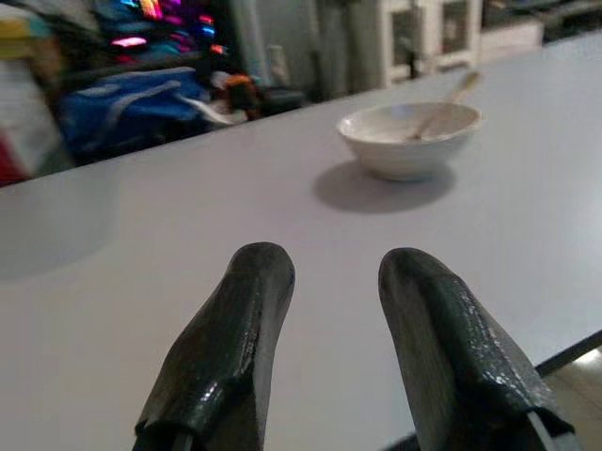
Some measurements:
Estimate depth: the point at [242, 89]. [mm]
~860mm.
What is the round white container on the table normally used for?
It is a bowl, normally used for holding or serving food.
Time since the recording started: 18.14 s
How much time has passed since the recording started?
18.14 s have passed since the recording started.
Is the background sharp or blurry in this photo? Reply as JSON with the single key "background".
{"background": "blurry"}
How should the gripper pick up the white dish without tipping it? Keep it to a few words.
Grip the rim gently, keep level.
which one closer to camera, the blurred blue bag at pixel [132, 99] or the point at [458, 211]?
The point at [458, 211].
